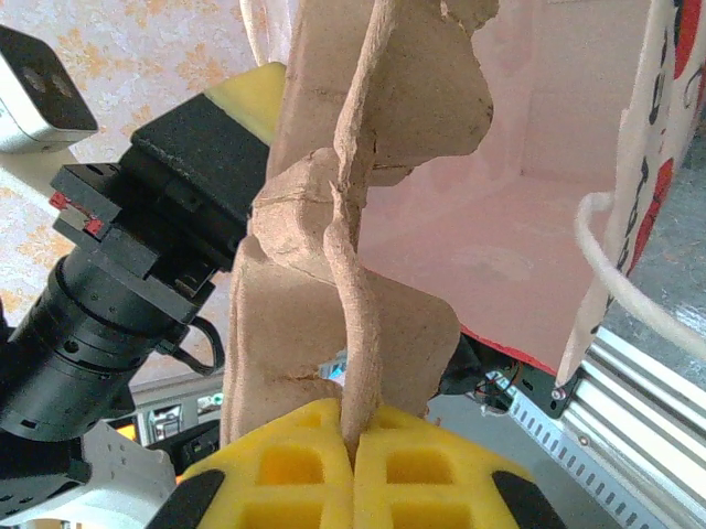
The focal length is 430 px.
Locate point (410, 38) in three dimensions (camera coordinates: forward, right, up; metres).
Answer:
(0.092, 0.011, 0.048)

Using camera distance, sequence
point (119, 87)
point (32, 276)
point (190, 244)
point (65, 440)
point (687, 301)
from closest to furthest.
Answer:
point (190, 244), point (65, 440), point (687, 301), point (119, 87), point (32, 276)

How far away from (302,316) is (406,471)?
0.150 ft

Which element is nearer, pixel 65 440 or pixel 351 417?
pixel 351 417

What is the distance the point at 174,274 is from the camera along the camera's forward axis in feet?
0.541

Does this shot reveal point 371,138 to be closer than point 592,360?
Yes

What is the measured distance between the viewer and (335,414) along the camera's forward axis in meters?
0.083

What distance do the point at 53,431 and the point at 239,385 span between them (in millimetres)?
156

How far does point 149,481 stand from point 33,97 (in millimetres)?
311

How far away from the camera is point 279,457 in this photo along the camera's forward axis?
0.071 meters

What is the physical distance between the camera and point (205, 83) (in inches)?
20.38

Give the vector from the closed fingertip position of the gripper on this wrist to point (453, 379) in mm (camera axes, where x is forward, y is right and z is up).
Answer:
(327, 94, -81)

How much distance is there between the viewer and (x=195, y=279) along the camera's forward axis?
169 millimetres

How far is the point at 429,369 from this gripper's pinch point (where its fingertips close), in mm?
26

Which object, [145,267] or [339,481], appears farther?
[145,267]

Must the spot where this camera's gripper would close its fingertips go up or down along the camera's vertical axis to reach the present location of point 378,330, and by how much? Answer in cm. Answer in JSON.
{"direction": "up", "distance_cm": 2.3}

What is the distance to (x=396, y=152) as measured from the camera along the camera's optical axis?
4.22 inches

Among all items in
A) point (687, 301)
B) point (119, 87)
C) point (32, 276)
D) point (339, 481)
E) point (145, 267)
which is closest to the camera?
point (339, 481)

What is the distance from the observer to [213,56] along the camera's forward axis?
1.668ft

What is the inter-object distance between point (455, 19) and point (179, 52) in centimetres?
48.3

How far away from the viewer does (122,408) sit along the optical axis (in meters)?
0.233

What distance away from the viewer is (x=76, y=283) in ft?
0.596

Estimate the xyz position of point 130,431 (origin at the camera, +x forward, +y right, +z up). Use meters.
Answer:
(0.810, -0.430, -0.324)

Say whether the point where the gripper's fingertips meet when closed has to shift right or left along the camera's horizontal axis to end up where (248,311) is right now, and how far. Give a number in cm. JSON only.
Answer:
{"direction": "left", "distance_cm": 2.6}

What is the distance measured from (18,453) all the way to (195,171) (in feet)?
0.541

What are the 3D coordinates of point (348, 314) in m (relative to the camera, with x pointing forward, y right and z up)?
(0.078, -0.002, -0.010)

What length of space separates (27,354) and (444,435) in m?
0.196
